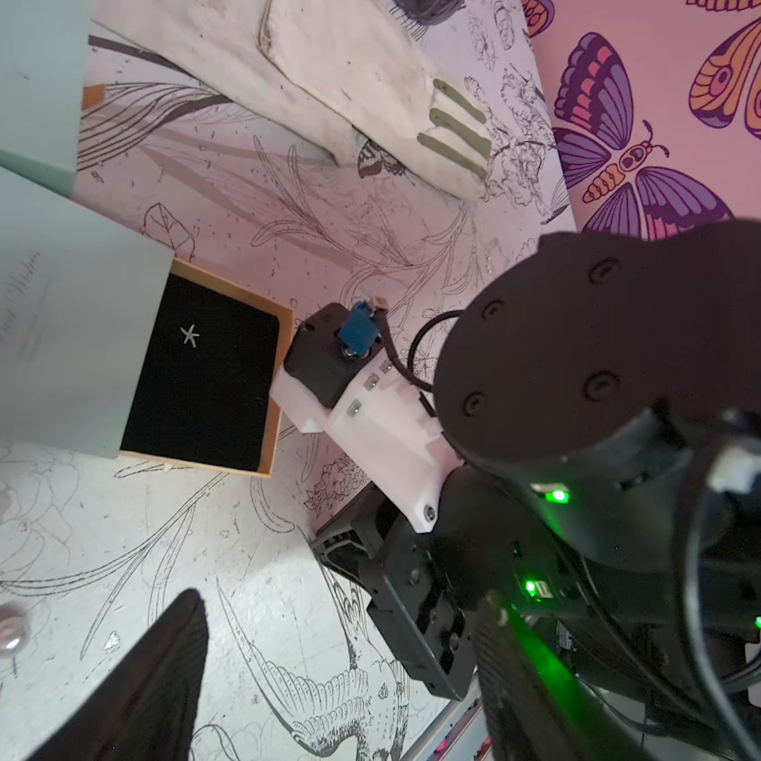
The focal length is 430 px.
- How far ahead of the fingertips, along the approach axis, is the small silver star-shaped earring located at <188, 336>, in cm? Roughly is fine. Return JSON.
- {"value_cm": 14}
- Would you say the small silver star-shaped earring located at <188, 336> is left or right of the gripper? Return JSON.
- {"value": "left"}
